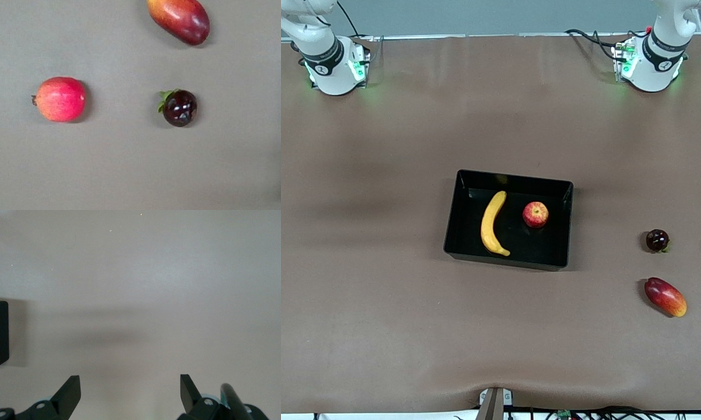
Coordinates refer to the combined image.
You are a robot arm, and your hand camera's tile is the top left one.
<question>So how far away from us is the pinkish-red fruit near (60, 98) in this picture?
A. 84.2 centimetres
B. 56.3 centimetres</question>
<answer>B</answer>
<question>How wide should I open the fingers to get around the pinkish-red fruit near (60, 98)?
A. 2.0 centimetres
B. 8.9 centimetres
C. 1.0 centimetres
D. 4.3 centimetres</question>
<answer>B</answer>
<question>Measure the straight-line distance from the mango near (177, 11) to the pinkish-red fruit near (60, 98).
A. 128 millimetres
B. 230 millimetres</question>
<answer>B</answer>
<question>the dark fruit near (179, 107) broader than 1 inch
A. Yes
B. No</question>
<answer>A</answer>
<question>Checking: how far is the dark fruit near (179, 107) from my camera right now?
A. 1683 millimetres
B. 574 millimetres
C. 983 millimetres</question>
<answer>B</answer>
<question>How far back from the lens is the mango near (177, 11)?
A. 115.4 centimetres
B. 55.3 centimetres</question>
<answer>B</answer>
